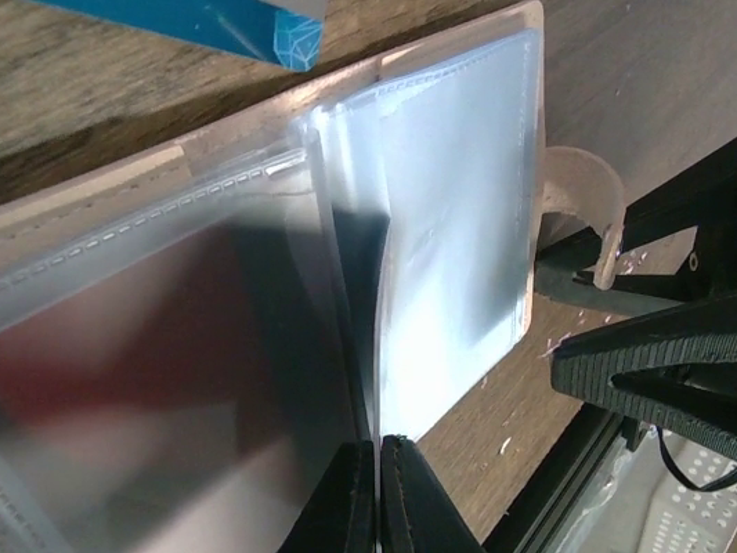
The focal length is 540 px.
Give me the range from the camera to the spot at (416, 300).
1) 12.6 cm 2) 17.8 cm 3) 35.2 cm 4) 25.0 cm
Answer: 1)
Between the spot at (703, 503) and the spot at (584, 46), which is at greater depth?
1) the spot at (584, 46) 2) the spot at (703, 503)
Answer: 2)
What's the depth to the spot at (707, 245)?
1) 7.5 cm 2) 26.9 cm 3) 17.5 cm 4) 11.4 cm
Answer: 3)
Can you tell how far the spot at (20, 499) is from the camera?
1) 7.1 cm 2) 13.7 cm
Answer: 1)
depth check: the spot at (281, 79) beyond the spot at (498, 42)?
1) No 2) Yes
Answer: 1)
